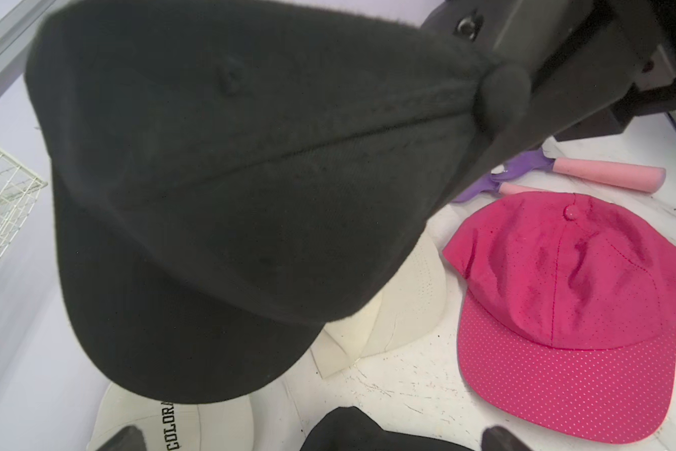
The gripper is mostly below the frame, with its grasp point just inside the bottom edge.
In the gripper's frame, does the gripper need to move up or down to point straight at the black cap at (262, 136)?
up
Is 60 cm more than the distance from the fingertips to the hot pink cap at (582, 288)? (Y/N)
Y
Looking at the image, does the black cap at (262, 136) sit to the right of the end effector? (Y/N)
N
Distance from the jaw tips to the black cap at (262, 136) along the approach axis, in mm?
9 mm
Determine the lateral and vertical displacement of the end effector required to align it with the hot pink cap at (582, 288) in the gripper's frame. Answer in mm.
right: 253 mm, down: 86 mm
